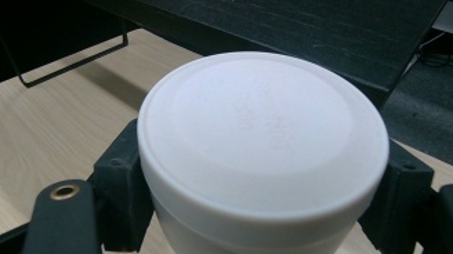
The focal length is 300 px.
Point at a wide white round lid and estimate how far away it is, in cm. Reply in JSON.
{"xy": [261, 135], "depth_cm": 7.0}
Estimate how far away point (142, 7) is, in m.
0.18
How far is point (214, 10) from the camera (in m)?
0.17
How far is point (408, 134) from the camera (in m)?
1.38
